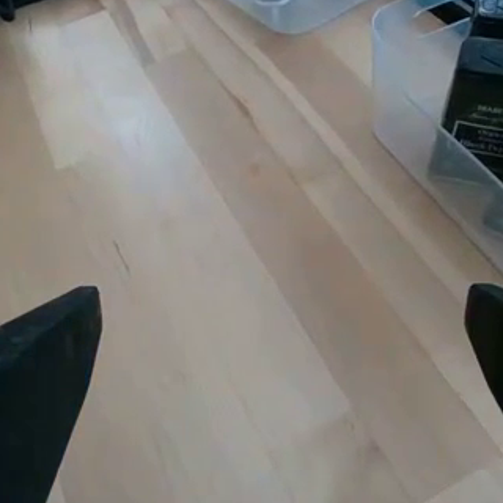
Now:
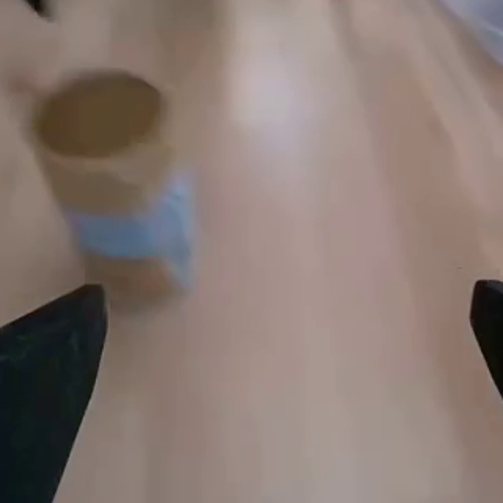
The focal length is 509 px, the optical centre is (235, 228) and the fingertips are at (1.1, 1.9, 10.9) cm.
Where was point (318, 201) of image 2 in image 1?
[156, 211]
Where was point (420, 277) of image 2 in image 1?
[268, 248]
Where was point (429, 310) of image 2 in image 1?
[284, 273]
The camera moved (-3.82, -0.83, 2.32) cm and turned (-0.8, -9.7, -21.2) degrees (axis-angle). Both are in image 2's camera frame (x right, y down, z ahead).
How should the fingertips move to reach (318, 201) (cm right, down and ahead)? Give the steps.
In image 1: (156, 211)
Lens distortion: small
Corrected for the turn = (156, 211) rotated by (0.8, 9.7, 21.2) degrees = (253, 193)
Parallax in x = 253 - 318 = -65 px
Pixels from centre = 253 - 235 = 18 px
Depth = (focal length * move right - pixels from centre * move ahead) / parallax = (509 * (-3.82) - 18 * 2.32) / (-65) = (-1944.38 - 41.76) / (-65) = -1986.14 / (-65) = 30.6 cm
Right of the camera = (x - centre x) * depth / focal length = (318 - 235) * 30.6 / 509 = 5.0 cm
Down from the camera = (y - centre y) * depth / focal length = (201 - 228) * 30.6 / 509 = -1.6 cm
Offset = (right, down, depth) - fingertips = (5.0, -1.6, 30.6) - (1.1, 1.9, 10.9) = (3.9, -3.5, 19.7) cm
Between the fingers? no
